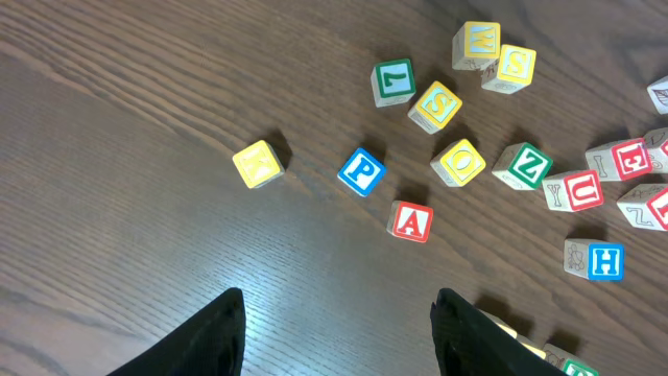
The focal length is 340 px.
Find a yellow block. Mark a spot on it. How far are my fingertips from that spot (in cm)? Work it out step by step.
Where the fingertips would meet: at (333, 308), depth ≈ 9.5 cm
Yellow block: at (462, 162), depth ≈ 27.9 cm
Ahead = object depth - fingertip depth = 27.9 - 9.5 = 18.4 cm
Right of the fingertips ≈ 10.5 cm
Down from the fingertips ≈ -5.5 cm
Distance = √(ahead² + right² + down²) = √(18.4² + 10.5² + (-5.5)²) = 21.9 cm
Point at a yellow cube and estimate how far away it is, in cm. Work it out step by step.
Location: (256, 161)
Opposite edges: (248, 147), (268, 182)
Size in pixels = √((268 - 248)² + (182 - 147)²) = 40 px
Actual size ≈ 3.2 cm
Depth = focal length × actual size / size in pixels = 340 × 3.2 / 40 = 27.2 cm
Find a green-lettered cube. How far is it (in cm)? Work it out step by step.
Location: (523, 165)
Opposite edges: (503, 153), (542, 180)
Size in pixels = √((542 - 503)² + (180 - 153)²) = 47 px
Actual size ≈ 3.8 cm
Depth = focal length × actual size / size in pixels = 340 × 3.8 / 47 = 27.5 cm
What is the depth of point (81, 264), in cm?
30.3
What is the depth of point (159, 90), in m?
0.305
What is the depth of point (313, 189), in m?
0.307
